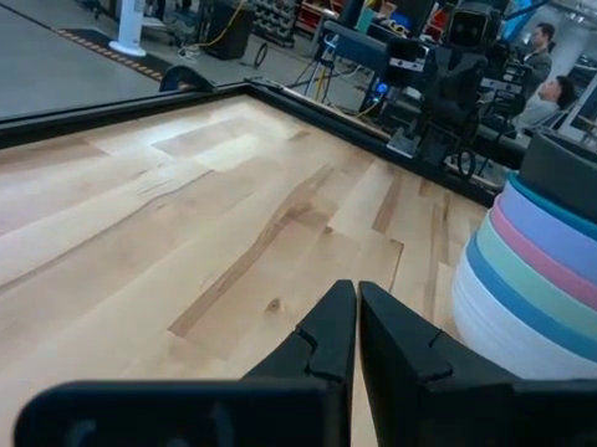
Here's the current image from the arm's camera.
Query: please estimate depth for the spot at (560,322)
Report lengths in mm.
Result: Estimated at 264 mm.
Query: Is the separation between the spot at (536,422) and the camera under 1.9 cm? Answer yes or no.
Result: No.
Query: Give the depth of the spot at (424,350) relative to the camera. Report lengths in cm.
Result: Depth: 6.5 cm.
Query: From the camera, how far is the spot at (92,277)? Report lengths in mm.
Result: About 265 mm.
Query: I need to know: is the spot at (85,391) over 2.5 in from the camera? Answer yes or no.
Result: No.
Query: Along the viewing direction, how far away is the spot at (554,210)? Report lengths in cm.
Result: Roughly 24.7 cm from the viewpoint.
